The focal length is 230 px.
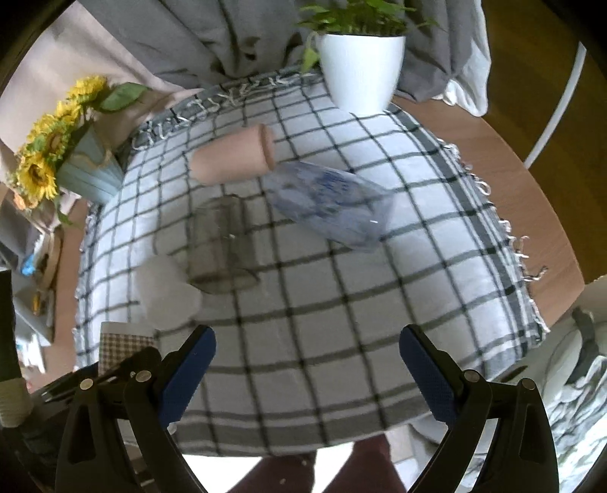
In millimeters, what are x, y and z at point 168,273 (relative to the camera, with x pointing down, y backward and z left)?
(13, -211, 143)

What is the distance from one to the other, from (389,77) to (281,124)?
199 millimetres

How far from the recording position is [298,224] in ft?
0.893

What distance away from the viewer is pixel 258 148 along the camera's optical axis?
9.83 inches

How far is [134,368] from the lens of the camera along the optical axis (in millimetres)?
119

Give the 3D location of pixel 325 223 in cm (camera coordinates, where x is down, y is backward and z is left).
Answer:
(-3.4, -21.2, -1.7)

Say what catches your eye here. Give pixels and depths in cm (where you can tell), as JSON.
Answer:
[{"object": "white plant pot", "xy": [361, 67], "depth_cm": 24.7}, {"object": "wooden tabletop", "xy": [531, 197]}]

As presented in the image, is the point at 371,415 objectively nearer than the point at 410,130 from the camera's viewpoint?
Yes

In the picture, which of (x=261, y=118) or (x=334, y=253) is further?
(x=261, y=118)

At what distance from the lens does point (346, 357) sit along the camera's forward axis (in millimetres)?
212

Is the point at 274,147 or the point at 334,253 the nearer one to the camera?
the point at 334,253

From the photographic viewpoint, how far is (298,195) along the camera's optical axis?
8.52 inches

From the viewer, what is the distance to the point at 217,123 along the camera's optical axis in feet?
1.263

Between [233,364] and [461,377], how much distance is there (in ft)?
0.715

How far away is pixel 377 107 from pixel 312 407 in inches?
17.43

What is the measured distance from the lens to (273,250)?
0.867 ft

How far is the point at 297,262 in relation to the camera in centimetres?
25.4

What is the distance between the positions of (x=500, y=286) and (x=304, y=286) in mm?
236
